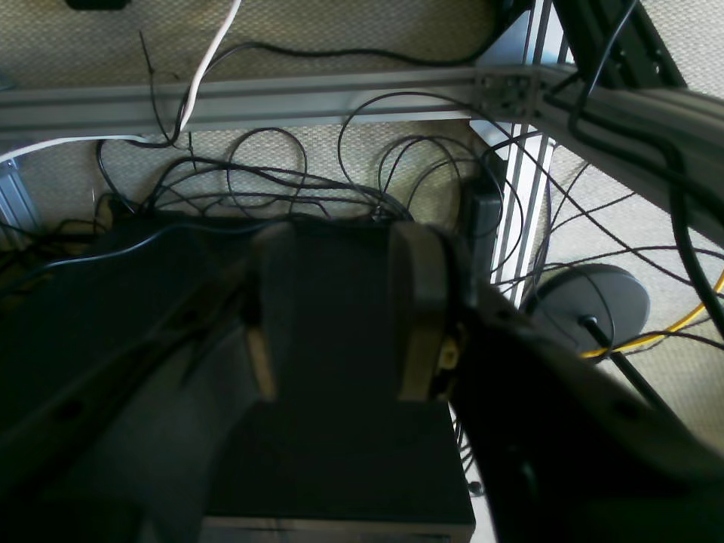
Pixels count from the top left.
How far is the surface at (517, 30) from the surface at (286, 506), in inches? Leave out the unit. 22.9
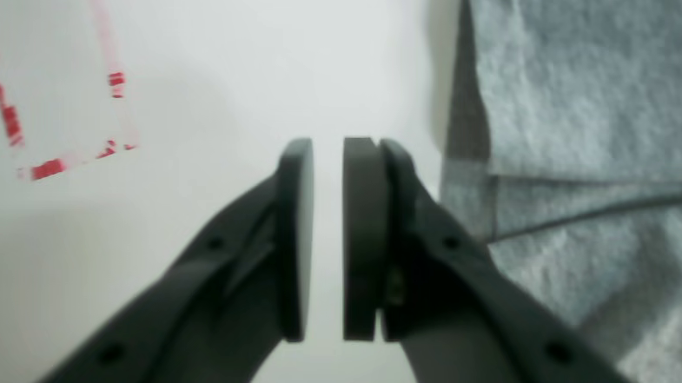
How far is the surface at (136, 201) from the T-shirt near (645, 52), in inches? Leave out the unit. 10.1
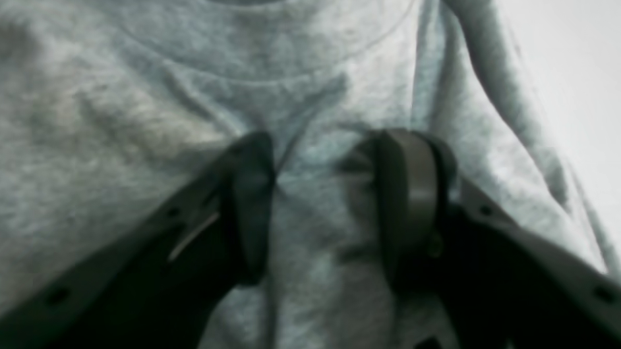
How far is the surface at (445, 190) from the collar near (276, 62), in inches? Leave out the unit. 2.6
